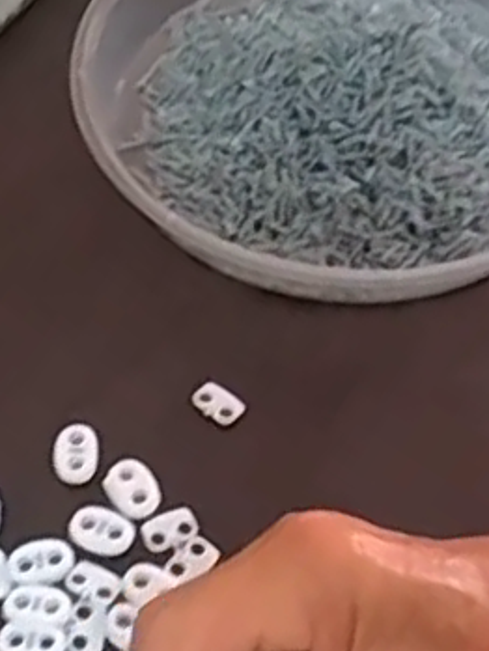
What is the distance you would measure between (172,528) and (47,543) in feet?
0.14

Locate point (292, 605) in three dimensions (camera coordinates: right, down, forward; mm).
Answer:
(11, 64, 242)

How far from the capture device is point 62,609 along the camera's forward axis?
0.35m

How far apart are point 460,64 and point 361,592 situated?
28.8 centimetres

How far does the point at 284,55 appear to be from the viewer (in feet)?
1.52

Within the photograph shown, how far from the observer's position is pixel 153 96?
0.49 m

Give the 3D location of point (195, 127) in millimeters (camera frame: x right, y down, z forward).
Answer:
(-22, -86, 467)

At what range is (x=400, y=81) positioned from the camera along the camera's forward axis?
441 mm

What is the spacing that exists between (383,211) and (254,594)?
22.4 centimetres

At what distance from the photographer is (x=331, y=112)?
1.451 ft

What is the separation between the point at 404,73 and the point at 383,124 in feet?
0.08

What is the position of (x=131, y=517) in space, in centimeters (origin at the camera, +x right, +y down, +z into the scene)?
(-4.0, 6.7, 36.8)

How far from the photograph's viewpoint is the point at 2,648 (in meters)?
0.34

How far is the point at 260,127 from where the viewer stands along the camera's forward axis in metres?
0.45

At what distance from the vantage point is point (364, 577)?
0.24 m

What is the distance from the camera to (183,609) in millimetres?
253

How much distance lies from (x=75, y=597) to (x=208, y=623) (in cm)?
11.6
